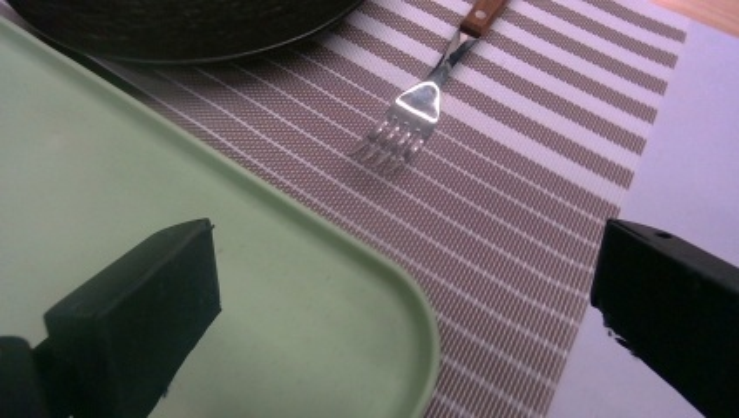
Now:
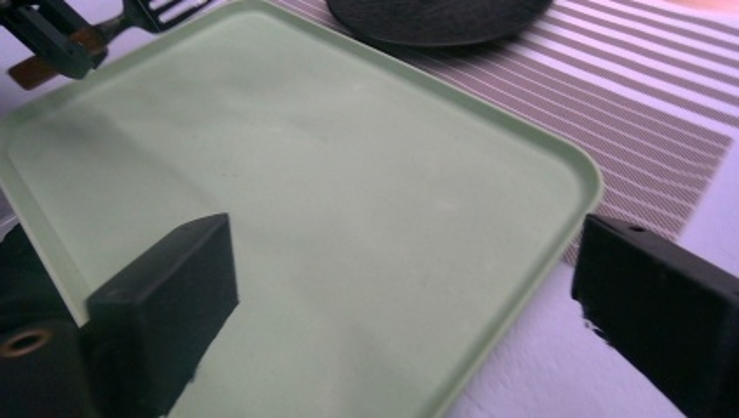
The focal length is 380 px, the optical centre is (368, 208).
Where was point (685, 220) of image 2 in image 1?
[556, 378]
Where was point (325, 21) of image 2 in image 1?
out of view
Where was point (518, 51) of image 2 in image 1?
[339, 50]
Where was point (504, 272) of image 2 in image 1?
out of view
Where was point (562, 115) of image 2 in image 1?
[395, 180]
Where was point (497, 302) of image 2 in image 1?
out of view
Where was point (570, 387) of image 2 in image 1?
out of view
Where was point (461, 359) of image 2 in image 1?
out of view
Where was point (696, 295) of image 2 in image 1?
on the gripper
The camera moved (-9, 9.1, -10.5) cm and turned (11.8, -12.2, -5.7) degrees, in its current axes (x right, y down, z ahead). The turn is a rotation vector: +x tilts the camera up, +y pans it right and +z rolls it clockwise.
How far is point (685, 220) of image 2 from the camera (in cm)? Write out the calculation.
Same point in image 1: (556, 378)
Lens distortion: small
Corrected for the turn = (556, 378) rotated by (-11.8, 12.2, 5.7) degrees = (681, 550)
Shift in y = 550 - 220 = 330 px
Pixels from centre = 550 - 208 = 342 px
Depth = (focal length * move down - pixels from centre * move ahead) / shift = (380 * 9.1 - 342 * (-10.5)) / 330 = (3458 - (-3591)) / 330 = 7049 / 330 = 21.4 cm
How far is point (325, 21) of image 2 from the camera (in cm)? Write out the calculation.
Same point in image 1: out of view, so can't triangulate
Depth by eye: about 36.7 cm
